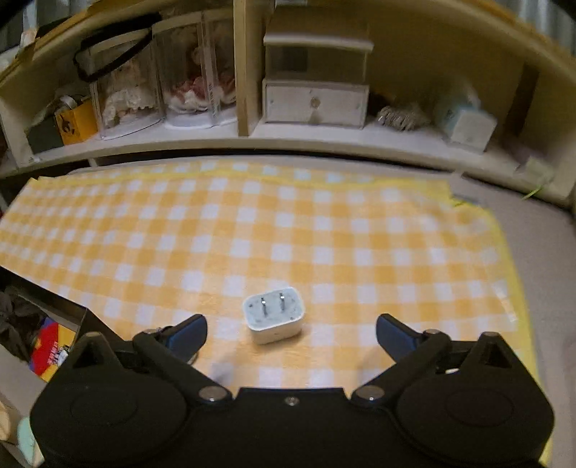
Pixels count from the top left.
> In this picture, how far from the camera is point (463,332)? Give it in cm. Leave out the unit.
20.1
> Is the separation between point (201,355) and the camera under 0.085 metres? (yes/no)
No.
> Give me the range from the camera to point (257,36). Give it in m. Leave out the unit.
0.302
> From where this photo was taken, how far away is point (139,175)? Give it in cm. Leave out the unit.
30.6
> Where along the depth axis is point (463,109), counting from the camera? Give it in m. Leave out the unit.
0.362
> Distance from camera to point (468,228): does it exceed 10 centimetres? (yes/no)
Yes.
